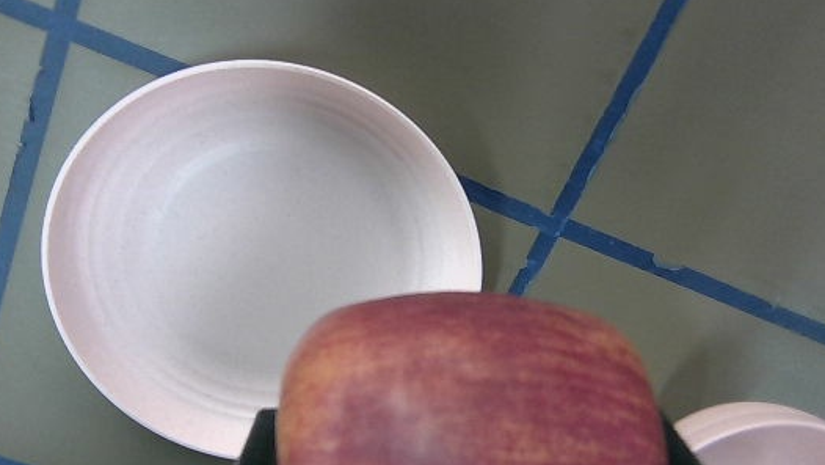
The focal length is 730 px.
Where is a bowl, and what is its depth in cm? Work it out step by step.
Pixel: (245, 197)
Edge pixels: (71, 352), (408, 119)
Span in the image = sqrt((408 - 71)^2 + (352 - 119)^2) = 410 px
Physical span: about 18.8 cm
Depth = focal length * physical span / span in the image = 730 * 18.8 / 410 = 33.5 cm
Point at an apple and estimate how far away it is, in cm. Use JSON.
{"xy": [472, 446], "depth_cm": 11.5}
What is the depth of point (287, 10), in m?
0.32
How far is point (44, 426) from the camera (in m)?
0.39
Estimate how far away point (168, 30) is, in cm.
31.7
